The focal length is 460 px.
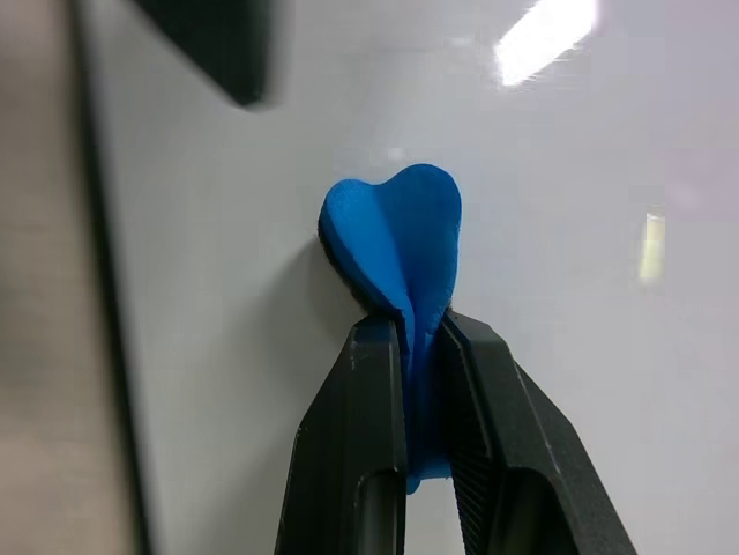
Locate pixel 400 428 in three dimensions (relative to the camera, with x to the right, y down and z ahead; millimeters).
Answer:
(5, 20, 61)

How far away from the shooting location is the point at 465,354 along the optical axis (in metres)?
0.074

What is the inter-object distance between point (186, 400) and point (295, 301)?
0.035 meters

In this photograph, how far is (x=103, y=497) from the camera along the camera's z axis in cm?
10.8

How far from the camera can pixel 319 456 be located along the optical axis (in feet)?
0.201

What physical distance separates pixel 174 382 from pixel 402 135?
85 millimetres

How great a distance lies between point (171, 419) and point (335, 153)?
0.253ft

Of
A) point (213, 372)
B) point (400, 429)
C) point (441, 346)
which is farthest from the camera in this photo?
point (213, 372)

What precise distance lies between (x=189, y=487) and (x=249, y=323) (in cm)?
4.1

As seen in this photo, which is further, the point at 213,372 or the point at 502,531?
the point at 213,372

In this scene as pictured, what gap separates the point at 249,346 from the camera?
0.110 metres

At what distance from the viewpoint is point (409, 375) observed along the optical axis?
0.086m

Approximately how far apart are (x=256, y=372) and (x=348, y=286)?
0.030 metres

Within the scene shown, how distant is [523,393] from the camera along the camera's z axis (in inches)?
2.65

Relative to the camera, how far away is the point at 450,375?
7.8 cm

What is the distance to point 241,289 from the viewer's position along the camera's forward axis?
0.111 meters

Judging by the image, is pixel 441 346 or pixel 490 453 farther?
pixel 441 346

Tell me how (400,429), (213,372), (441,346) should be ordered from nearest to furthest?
(400,429) < (441,346) < (213,372)

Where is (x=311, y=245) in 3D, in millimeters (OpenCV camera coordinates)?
(-13, -8, 115)

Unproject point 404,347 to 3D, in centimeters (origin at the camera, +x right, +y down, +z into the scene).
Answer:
(0.8, 1.3, 8.7)

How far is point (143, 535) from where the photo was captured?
0.108 metres

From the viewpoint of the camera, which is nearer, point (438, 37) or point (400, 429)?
point (400, 429)

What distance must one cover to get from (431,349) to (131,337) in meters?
0.074
